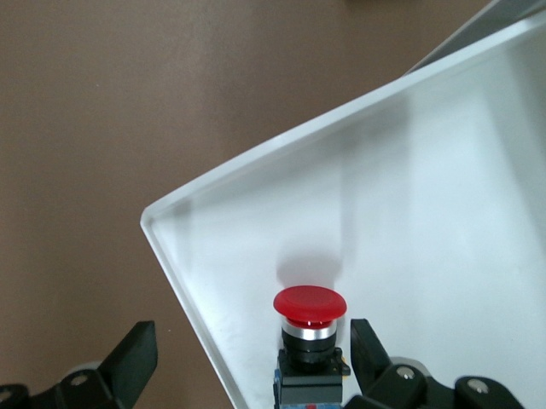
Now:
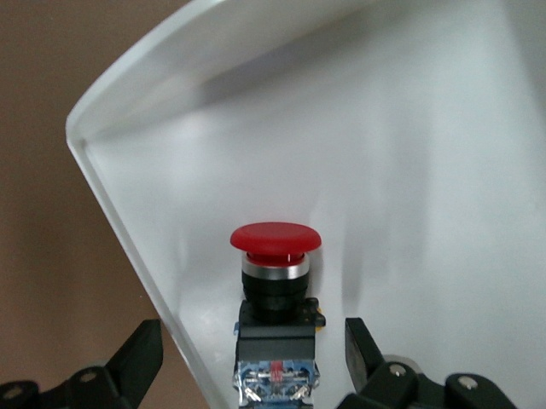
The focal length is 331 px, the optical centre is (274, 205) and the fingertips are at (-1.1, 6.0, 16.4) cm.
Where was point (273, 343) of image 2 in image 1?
[308, 389]
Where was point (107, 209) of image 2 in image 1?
[169, 273]
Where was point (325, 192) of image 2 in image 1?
[346, 260]
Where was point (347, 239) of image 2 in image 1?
[365, 298]
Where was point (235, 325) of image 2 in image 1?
[275, 372]
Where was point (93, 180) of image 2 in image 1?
[158, 250]
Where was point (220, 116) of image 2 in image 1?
[263, 199]
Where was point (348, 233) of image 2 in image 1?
[366, 294]
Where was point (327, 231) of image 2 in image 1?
[348, 292]
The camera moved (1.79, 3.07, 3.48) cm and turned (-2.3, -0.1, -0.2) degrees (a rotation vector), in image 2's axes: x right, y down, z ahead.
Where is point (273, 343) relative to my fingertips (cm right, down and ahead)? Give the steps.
In image 1: (308, 389)
Lens distortion: small
Without the rotation = (308, 389) rotated by (2.3, 0.1, 0.2) degrees = (307, 372)
Disparity in x = 307 - 273 = 34 px
Pixels from centre = 307 - 274 = 33 px
Depth = (focal length * move right - pixels from centre * move ahead) / disparity = (331 * 1.79 - 33 * 3.48) / 34 = (592.49 - 114.84) / 34 = 477.65 / 34 = 14.0 cm
Right of the camera = (x - centre x) * depth / focal length = (273 - 274) * 14.0 / 331 = 0.0 cm
Down from the camera = (y - centre y) * depth / focal length = (343 - 205) * 14.0 / 331 = 5.8 cm
Offset = (right, down, depth) - fingertips = (0.0, 5.8, 14.0) - (-1.1, 6.0, 16.4) = (1.1, -0.2, -2.4) cm
Between the fingers? yes
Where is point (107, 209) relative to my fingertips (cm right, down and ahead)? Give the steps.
In image 1: (169, 273)
Lens distortion: small
Without the rotation = (169, 273) rotated by (2.3, 0.1, 0.2) degrees = (170, 259)
Disparity in x = 170 - 107 = 63 px
Pixels from centre = 170 - 274 = -104 px
Depth = (focal length * move right - pixels from centre * move ahead) / disparity = (331 * 1.79 - (-104) * 3.48) / 63 = (592.49 - (-361.92)) / 63 = 954.41 / 63 = 15.1 cm
Right of the camera = (x - centre x) * depth / focal length = (107 - 274) * 15.1 / 331 = -7.6 cm
Down from the camera = (y - centre y) * depth / focal length = (209 - 205) * 15.1 / 331 = 0.2 cm
Offset = (right, down, depth) - fingertips = (-7.6, 0.2, 15.1) - (-1.1, 6.0, 16.4) = (-6.5, -5.8, -1.3) cm
Between the fingers? no
